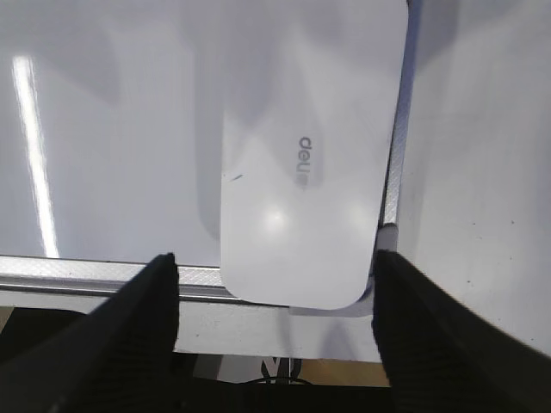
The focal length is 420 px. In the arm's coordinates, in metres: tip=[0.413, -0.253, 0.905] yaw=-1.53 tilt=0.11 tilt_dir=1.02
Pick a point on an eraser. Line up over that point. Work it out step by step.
Eraser: at (310, 164)
Going straight down, the gripper lands at: (281, 215)
Error right in the picture ≈ 0.010 m
Error up in the picture ≈ 0.021 m
Picture right, in the arm's axes = (cos(yaw), sin(yaw)) = (cos(-1.53), sin(-1.53)) = (0.041, -0.999)
Picture up, in the arm's axes = (-sin(yaw), cos(yaw)) = (0.999, 0.041)
Move = error right × picture right + error up × picture up = 0.010 × (0.041, -0.999) + 0.021 × (0.999, 0.041) = (0.021, -0.009) m
Goal = tip + move = (0.413, -0.253) + (0.021, -0.009) = (0.434, -0.262) m
Length of the move = √(0.021² + (-0.009)²) = 0.023 m
Lined up before moving (within 0.02 m)? 0.023 ≥ 0.02, so no
